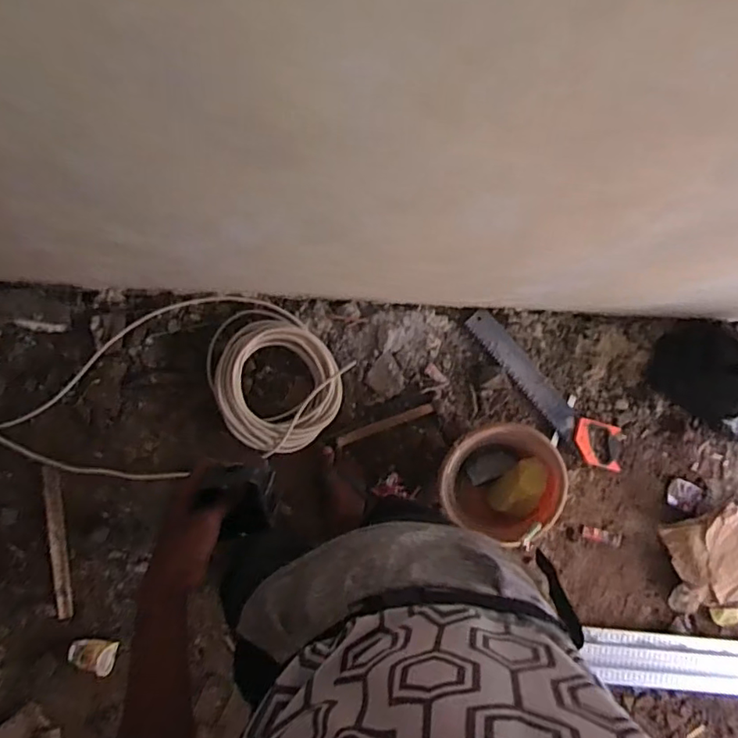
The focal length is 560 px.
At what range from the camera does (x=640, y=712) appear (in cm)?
149.8

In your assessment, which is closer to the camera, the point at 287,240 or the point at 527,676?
the point at 527,676

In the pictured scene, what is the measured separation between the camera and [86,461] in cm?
130.9

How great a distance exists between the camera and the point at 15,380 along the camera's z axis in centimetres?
128.3

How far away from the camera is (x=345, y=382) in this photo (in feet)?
4.594

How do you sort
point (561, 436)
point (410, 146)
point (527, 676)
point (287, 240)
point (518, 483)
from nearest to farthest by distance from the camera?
point (527, 676), point (410, 146), point (287, 240), point (518, 483), point (561, 436)

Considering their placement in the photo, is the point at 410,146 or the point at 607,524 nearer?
the point at 410,146

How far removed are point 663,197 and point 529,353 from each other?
0.853 meters

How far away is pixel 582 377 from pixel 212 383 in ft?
3.153

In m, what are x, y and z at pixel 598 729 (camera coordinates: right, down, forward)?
(0.128, 0.200, 0.309)

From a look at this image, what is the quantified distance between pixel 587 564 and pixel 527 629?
1229 millimetres

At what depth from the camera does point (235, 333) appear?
135.9 cm

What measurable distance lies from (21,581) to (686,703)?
1.718 meters

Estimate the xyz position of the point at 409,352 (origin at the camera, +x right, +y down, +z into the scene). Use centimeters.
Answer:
(10.4, -4.2, 143.5)

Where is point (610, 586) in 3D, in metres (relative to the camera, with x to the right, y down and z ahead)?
(0.666, 0.601, 1.540)

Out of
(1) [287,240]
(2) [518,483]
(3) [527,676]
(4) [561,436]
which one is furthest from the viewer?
(4) [561,436]

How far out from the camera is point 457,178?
595 mm

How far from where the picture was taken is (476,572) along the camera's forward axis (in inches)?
21.37

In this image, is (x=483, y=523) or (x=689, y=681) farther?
(x=689, y=681)

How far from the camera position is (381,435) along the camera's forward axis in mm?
1418

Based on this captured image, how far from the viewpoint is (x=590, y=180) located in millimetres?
607

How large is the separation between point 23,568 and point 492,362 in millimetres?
1197

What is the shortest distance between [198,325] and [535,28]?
1138mm
